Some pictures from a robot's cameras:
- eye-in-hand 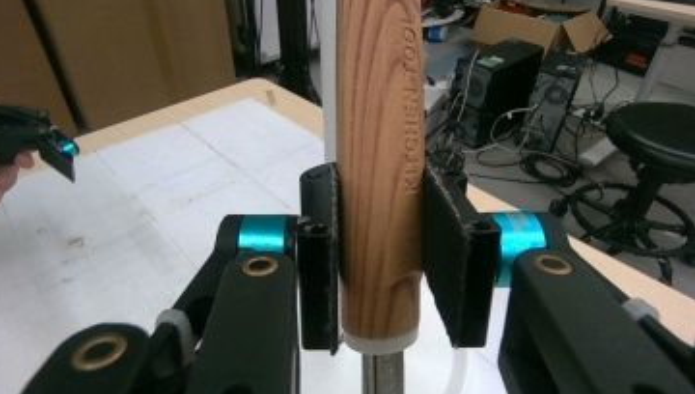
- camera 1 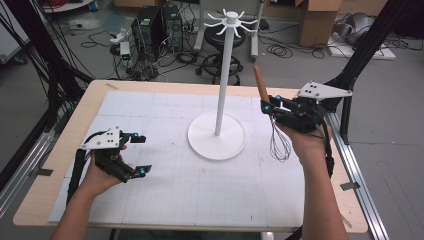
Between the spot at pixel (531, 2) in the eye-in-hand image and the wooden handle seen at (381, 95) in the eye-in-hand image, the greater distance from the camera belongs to the spot at pixel (531, 2) in the eye-in-hand image.
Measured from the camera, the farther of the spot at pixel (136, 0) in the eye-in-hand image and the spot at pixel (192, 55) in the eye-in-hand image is the spot at pixel (192, 55) in the eye-in-hand image.
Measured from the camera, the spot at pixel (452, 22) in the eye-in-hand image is two hundred ninety-two centimetres away.
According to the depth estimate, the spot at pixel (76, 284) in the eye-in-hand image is forty centimetres from the camera.
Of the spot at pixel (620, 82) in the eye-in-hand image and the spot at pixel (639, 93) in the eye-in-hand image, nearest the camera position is the spot at pixel (639, 93) in the eye-in-hand image.
